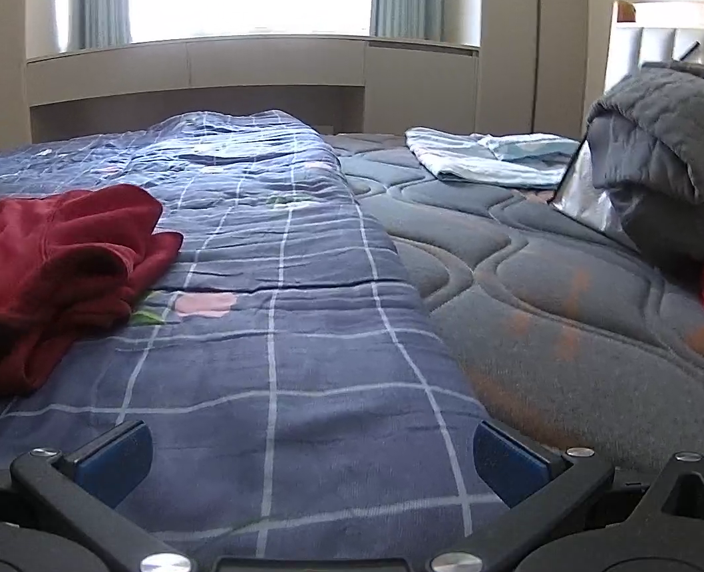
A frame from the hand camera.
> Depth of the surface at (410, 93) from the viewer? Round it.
I'd say 187 centimetres.
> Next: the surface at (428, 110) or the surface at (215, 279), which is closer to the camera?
Closer: the surface at (215, 279)
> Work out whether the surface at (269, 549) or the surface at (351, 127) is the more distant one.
I think the surface at (351, 127).
